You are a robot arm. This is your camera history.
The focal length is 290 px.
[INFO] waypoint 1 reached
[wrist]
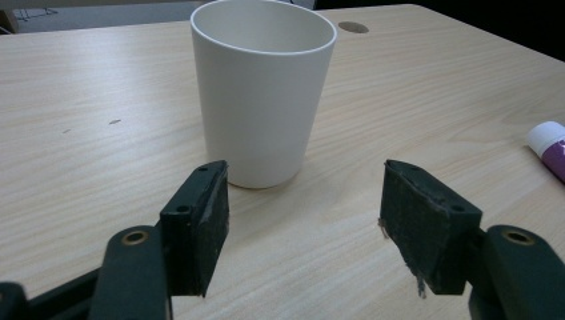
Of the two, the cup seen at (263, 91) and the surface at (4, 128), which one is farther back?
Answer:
the surface at (4, 128)
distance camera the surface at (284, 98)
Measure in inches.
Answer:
5.5 inches
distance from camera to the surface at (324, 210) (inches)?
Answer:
7.4 inches
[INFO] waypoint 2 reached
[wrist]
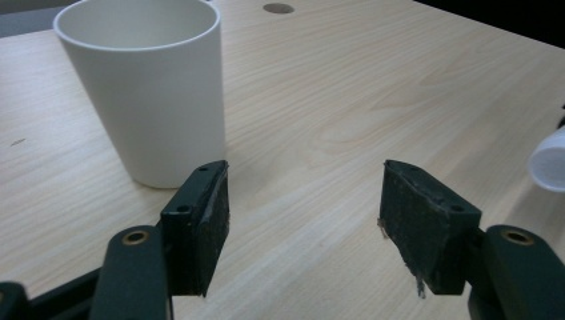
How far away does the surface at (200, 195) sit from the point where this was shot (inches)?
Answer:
3.1 inches
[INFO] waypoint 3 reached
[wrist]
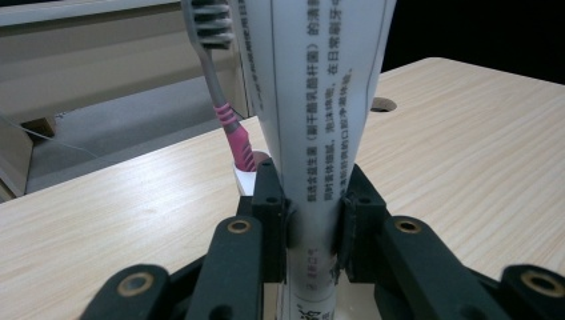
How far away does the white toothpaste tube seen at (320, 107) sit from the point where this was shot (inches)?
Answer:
2.2 inches
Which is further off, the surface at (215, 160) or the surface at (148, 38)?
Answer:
the surface at (148, 38)
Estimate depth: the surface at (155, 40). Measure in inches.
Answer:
51.6 inches
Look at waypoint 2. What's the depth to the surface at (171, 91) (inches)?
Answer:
5.3 inches
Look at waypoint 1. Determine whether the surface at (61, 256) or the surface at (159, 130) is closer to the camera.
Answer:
the surface at (61, 256)
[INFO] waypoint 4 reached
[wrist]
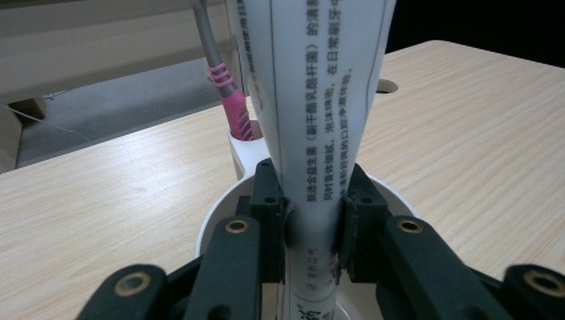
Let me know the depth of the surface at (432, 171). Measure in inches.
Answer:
10.2 inches
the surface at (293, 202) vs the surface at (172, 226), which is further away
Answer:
the surface at (172, 226)
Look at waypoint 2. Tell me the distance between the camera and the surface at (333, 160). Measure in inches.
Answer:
8.7 inches
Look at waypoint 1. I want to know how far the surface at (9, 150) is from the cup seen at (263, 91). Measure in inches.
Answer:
7.5 inches
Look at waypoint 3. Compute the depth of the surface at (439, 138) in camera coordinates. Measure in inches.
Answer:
13.1 inches
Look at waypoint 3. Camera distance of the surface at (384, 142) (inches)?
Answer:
13.2 inches
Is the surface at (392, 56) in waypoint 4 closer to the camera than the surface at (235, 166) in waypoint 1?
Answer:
no
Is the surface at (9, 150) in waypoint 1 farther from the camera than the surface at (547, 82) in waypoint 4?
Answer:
no
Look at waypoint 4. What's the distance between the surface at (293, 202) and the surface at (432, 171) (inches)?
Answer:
9.0 inches
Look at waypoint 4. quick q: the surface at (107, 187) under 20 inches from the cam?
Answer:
yes
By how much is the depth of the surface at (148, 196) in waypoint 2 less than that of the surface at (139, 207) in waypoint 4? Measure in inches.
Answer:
2.2 inches
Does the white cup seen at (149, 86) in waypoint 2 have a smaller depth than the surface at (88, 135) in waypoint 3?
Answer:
yes
